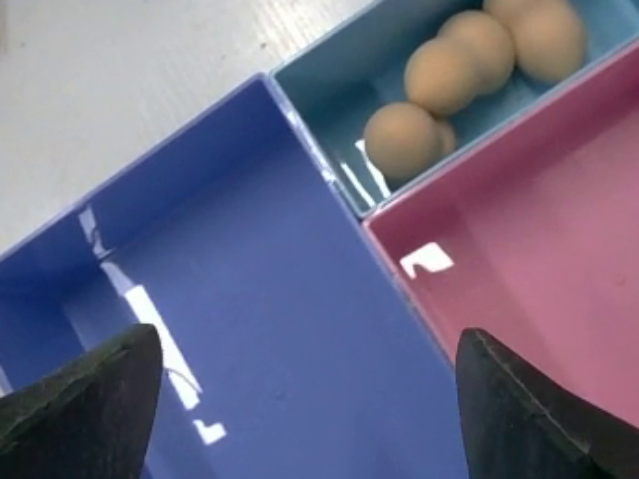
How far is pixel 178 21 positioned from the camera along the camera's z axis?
0.395 m

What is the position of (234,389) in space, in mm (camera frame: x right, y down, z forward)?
(-42, 74, 359)

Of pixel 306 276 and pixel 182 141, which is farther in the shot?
pixel 306 276

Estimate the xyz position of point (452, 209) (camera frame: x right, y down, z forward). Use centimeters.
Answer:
(6.3, -1.4, 34.2)

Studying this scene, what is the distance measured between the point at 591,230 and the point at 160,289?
0.699 feet

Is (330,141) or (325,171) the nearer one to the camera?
(325,171)

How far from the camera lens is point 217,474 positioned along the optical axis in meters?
0.355

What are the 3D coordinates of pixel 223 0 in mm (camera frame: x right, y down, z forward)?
(-51, -127, 391)

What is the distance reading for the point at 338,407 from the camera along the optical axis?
1.138 feet

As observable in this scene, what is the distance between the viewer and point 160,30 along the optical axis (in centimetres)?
39.6

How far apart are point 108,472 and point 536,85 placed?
0.942ft

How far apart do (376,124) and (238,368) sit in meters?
0.139

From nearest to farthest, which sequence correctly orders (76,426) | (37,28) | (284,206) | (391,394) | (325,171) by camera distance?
1. (76,426)
2. (325,171)
3. (391,394)
4. (284,206)
5. (37,28)

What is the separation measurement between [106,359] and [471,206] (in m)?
0.250

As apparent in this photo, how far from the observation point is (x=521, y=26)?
318 mm

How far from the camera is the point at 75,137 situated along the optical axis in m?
0.399

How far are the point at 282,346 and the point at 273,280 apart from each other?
0.033 metres

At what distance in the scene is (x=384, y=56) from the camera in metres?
0.343

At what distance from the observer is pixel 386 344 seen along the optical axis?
0.346 meters

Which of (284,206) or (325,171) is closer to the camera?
(325,171)

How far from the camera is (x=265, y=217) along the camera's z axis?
0.366 meters

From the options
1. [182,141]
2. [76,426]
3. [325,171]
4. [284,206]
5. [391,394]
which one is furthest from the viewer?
[284,206]

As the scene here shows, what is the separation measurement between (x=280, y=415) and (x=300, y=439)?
1.5cm
